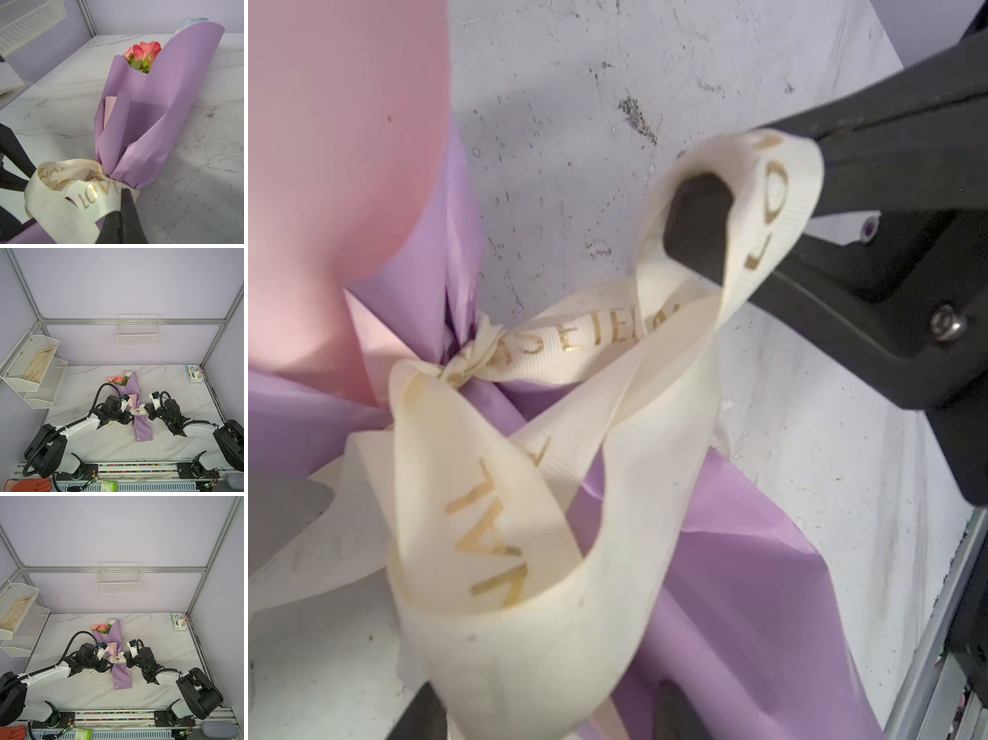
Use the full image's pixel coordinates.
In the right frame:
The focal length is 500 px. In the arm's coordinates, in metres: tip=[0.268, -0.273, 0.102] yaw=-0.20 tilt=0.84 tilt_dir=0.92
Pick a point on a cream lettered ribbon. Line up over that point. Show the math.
Cream lettered ribbon: pixel (512, 569)
Spot straight below the gripper: (440, 659)
Gap right in the picture ≈ -0.019 m (measured parallel to the ground, though from here the point appears right of the landing spot)
Gap up in the picture ≈ 0.026 m
Picture right, in the arm's axes = (cos(yaw), sin(yaw)) = (cos(-0.20), sin(-0.20)) = (0.980, -0.199)
Picture up, in the arm's axes = (-sin(yaw), cos(yaw)) = (0.199, 0.980)
Move = gap right * picture right + gap up * picture up = -0.019 * (0.980, -0.199) + 0.026 * (0.199, 0.980) = (-0.013, 0.029) m
Goal = tip + move = (0.268, -0.273) + (-0.013, 0.029) = (0.255, -0.244) m
Distance to move = sqrt((-0.013)^2 + 0.029^2) = 0.032 m
Lined up to begin with (within 0.02 m)? 0.032 >= 0.02, so no
